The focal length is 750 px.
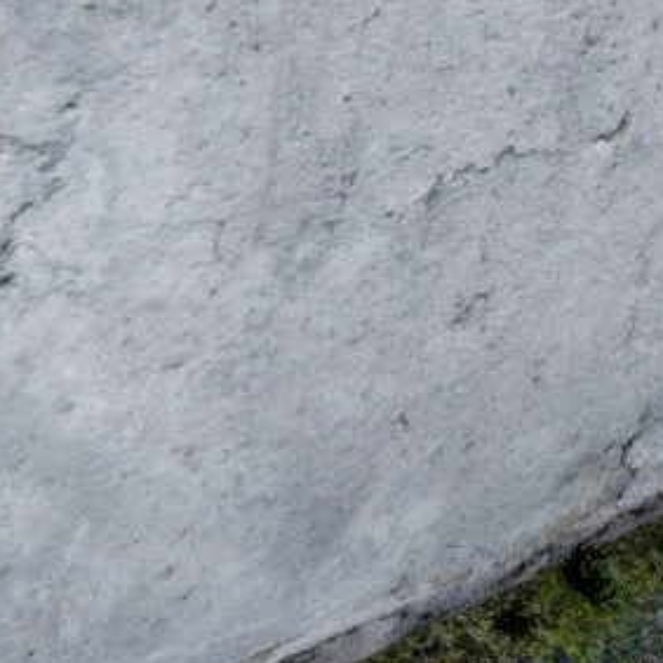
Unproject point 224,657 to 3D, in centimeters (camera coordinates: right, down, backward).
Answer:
(-54, 166, -403)

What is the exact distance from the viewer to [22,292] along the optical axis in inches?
85.4

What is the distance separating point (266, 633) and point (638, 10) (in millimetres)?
3450

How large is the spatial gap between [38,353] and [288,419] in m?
1.10

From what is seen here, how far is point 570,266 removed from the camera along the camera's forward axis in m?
3.46

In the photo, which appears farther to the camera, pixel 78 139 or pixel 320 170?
pixel 320 170

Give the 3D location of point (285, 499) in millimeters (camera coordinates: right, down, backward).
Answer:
(-199, 741, -3449)

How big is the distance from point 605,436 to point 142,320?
341cm

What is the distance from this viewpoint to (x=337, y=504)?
3.69 m

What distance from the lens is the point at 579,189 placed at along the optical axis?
315 centimetres

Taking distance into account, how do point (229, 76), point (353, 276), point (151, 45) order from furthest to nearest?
point (353, 276)
point (229, 76)
point (151, 45)

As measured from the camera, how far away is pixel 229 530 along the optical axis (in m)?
3.37

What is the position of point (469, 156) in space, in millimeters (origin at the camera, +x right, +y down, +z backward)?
(509, -650, -2708)

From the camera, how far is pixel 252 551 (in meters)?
3.57

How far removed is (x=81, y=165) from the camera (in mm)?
2019

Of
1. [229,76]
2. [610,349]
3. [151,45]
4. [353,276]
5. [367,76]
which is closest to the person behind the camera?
[151,45]

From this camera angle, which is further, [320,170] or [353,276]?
[353,276]

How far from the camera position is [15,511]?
2.68m

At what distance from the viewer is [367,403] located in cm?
332

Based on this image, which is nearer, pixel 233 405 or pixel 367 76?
pixel 367 76

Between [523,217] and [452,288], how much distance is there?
413 mm

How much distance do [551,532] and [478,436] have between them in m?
1.75

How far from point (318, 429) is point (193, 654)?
1.46 metres
